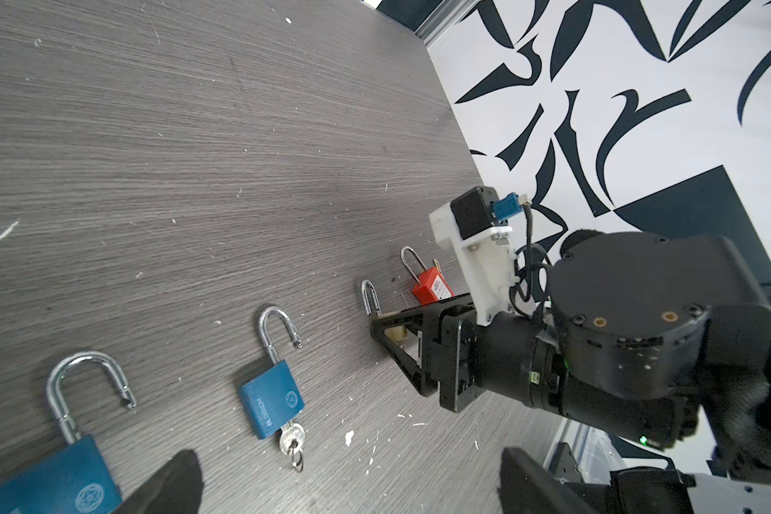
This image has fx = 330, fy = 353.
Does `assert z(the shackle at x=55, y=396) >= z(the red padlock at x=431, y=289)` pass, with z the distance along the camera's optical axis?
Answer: No.
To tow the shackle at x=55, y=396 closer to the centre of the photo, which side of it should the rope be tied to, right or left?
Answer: Right.
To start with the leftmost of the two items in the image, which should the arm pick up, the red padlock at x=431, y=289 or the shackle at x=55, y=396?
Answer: The shackle.
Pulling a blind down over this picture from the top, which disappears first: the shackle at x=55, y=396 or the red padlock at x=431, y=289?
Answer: The red padlock.
